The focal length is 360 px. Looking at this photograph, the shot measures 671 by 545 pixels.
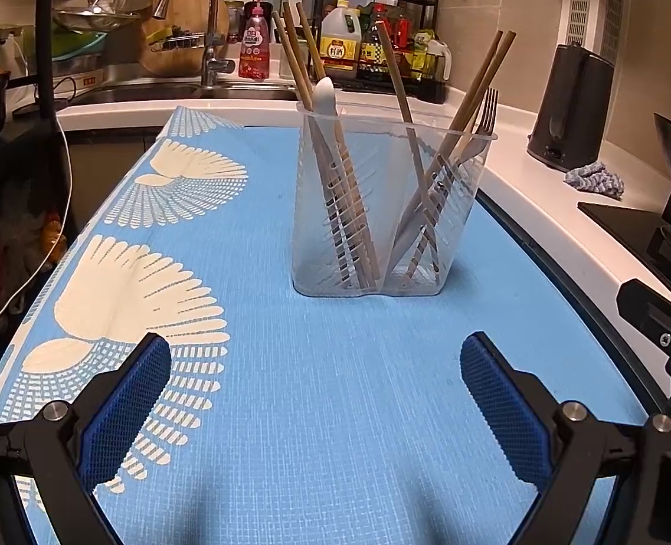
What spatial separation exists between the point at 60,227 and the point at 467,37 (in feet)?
3.94

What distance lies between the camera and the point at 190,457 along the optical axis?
17.9cm

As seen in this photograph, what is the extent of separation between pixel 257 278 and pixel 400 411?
17.0cm

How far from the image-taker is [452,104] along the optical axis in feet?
3.19

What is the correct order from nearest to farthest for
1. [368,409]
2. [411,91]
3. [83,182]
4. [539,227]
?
[368,409]
[539,227]
[83,182]
[411,91]

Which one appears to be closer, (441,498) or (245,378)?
(441,498)

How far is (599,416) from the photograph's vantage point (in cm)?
21.8

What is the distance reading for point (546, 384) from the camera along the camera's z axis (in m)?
0.25

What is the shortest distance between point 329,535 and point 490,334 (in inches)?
8.27

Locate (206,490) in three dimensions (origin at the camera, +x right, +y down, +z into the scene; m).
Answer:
(-0.068, 0.122, 0.165)

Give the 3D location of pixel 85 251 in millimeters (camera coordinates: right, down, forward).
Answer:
(-238, -14, 288)

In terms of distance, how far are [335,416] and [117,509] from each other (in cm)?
14.5

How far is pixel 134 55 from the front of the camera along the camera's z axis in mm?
941

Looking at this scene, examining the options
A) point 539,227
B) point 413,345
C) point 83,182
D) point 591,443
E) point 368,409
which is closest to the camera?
point 591,443

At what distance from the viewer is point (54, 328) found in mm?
215

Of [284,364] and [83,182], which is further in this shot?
[83,182]

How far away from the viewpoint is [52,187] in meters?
0.62

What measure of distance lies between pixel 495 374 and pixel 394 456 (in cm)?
13.3

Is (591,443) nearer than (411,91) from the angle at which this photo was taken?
Yes

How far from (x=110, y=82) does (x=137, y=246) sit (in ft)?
3.49

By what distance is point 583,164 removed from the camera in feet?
1.84

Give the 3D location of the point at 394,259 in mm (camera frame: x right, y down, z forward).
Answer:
(50, -10, 309)

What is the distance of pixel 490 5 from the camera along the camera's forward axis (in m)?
0.70
